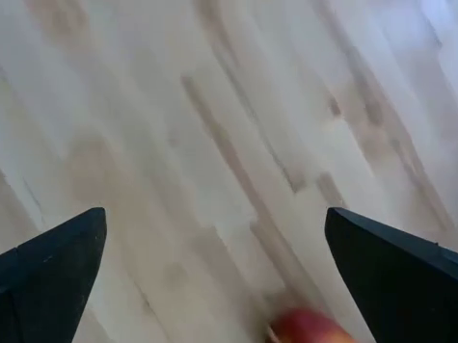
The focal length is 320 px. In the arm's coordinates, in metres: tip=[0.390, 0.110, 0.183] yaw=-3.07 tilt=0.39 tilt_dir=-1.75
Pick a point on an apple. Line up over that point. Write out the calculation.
Apple: pixel (302, 329)
Where the gripper would land: (185, 197)
Gap right in the image ≈ 0.098 m
Gap up in the image ≈ -0.112 m
Image right, in the arm's axes = (cos(yaw), sin(yaw)) = (cos(-3.07), sin(-3.07)) = (-0.997, -0.072)
Image up, in the arm's axes = (-sin(yaw), cos(yaw)) = (0.072, -0.997)
Move = gap right * image right + gap up * image up = 0.098 * (-0.997, -0.072) + (-0.112) * (0.072, -0.997) = (-0.106, 0.105) m
Target = tip + move = (0.390, 0.110) + (-0.106, 0.105) = (0.284, 0.215) m
Length of the move = sqrt((-0.106)^2 + 0.105^2) = 0.149 m
Lined up already (within 0.02 m)? 0.149 >= 0.02, so no
